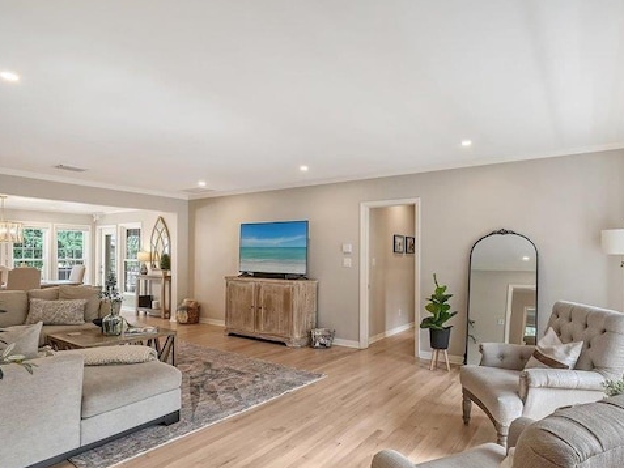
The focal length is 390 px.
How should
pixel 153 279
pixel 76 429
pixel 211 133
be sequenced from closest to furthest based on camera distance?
1. pixel 76 429
2. pixel 211 133
3. pixel 153 279

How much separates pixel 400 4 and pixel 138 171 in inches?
188

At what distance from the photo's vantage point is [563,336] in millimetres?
2823

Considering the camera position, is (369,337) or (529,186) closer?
(529,186)

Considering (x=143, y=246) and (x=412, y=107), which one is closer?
(x=412, y=107)

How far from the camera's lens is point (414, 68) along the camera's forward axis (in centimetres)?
244

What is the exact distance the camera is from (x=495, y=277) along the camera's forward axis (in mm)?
4463

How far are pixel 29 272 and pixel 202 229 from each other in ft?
9.45

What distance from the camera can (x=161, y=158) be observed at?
4917 millimetres

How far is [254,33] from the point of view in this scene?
83.7 inches

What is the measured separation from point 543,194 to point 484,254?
92 cm

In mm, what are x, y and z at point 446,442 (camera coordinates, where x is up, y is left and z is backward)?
(-1504, -973, -2731)

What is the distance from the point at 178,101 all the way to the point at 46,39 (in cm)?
92

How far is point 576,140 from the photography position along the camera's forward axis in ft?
12.4

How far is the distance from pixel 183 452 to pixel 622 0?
3529mm

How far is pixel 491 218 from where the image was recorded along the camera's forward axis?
4586 millimetres

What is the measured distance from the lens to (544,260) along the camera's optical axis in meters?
4.20

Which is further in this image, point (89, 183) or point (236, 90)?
point (89, 183)

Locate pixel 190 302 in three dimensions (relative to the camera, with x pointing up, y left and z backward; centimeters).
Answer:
(-132, 230, -763)

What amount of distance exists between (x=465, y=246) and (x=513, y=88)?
96.1 inches

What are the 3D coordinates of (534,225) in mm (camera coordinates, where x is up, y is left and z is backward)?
(93, -2509, -4297)

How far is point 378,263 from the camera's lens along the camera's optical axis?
20.2 feet

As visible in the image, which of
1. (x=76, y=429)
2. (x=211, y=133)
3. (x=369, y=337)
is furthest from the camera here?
(x=369, y=337)
